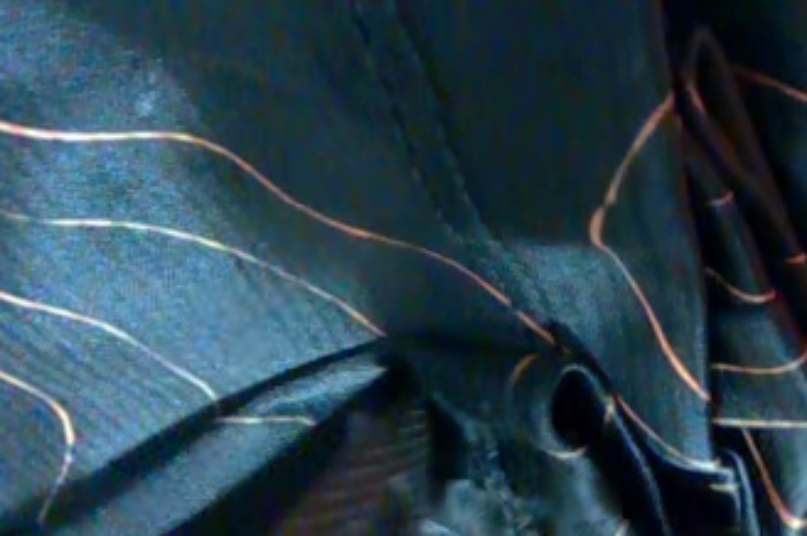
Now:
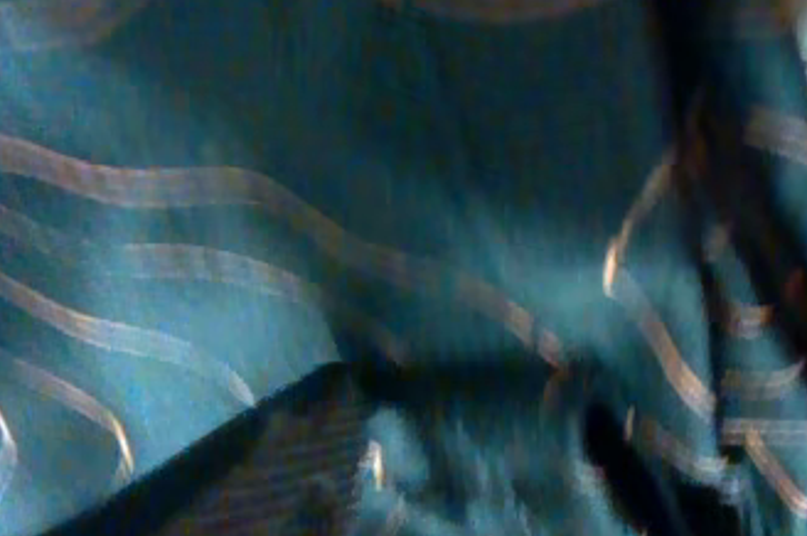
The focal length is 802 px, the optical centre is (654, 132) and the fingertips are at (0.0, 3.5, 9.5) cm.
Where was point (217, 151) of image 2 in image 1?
[155, 107]
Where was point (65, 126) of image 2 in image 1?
out of view
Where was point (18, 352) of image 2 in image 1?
out of view
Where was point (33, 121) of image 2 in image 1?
out of view
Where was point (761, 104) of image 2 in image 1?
[778, 59]
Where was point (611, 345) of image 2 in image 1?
[592, 325]
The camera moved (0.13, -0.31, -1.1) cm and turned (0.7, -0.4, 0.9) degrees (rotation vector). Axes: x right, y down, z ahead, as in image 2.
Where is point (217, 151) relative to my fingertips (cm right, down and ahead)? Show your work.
In image 1: (155, 107)
Lens distortion: small
With the camera's turn undone = (155, 107) rotated by (-0.7, 0.4, -0.9) degrees = (163, 125)
Disparity in x = 163 - 217 = -54 px
Pixels from centre = 163 - 654 = -491 px
Depth = (focal length × move right - pixels from centre × move ahead) / disparity = (802 × 0.13 - (-491) × (-1.1)) / (-54) = (104.26 - 540.1) / (-54) = -435.84 / (-54) = 8.1 cm
Right of the camera = (x - centre x) × depth / focal length = (217 - 654) × 8.1 / 802 = -4.4 cm
Down from the camera = (y - centre y) × depth / focal length = (151 - 132) × 8.1 / 802 = 0.2 cm
Offset = (right, down, depth) - fingertips = (-4.4, 0.2, 8.1) - (0.0, 3.5, 9.5) = (-4.4, -3.3, -1.4) cm
Between the fingers? no
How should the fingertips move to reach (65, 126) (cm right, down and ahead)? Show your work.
In image 1: out of view, so can't triangulate
Depth by eye ≈ 7.9 cm
Right of the camera = (x - centre x) × depth / focal length = (65 - 654) × 7.9 / 802 = -5.8 cm
Down from the camera = (y - centre y) × depth / focal length = (126 - 132) × 7.9 / 802 = -0.1 cm
Offset = (right, down, depth) - fingertips = (-5.8, -0.1, 7.9) - (0.0, 3.5, 9.5) = (-5.8, -3.6, -1.6) cm
Between the fingers? no
